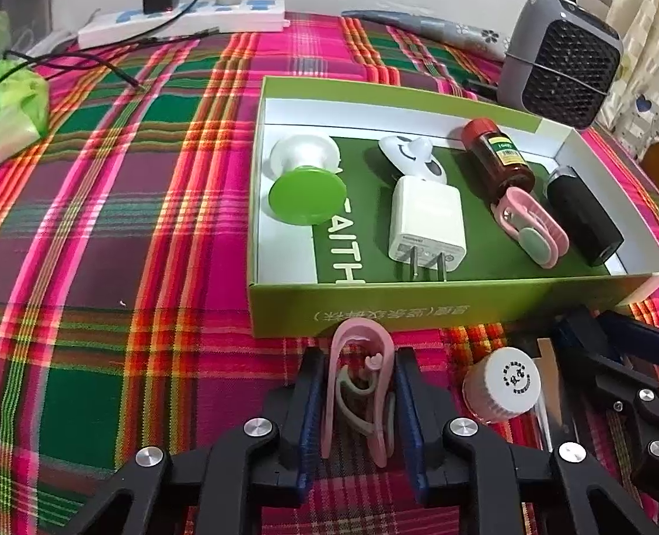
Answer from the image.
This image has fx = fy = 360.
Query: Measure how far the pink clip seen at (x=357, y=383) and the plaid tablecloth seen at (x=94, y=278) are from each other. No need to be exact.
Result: 12 cm.
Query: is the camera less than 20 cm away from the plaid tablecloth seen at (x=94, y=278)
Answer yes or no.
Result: Yes.
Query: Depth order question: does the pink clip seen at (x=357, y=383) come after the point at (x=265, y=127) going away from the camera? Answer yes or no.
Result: No.
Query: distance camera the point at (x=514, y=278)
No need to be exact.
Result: 16 cm.
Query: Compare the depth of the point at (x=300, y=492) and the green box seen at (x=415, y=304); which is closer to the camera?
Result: The point at (x=300, y=492).
